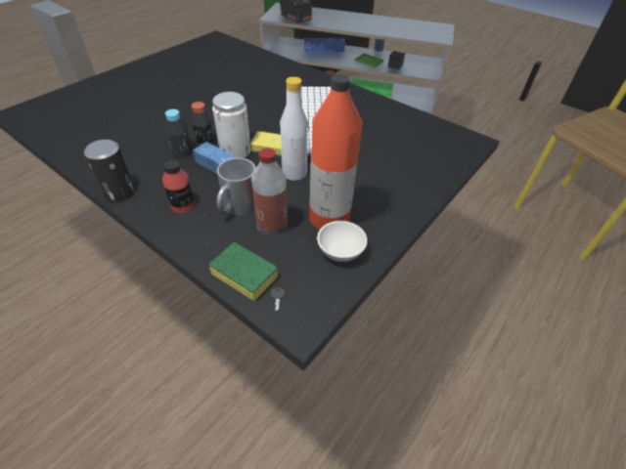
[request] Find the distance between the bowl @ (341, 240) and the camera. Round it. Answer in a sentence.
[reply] The bowl @ (341, 240) sits about 82 cm away.
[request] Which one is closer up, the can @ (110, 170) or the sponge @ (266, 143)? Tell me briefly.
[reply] Should be the can.
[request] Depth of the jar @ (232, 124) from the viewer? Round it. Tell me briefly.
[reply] Somewhere near 92 cm.
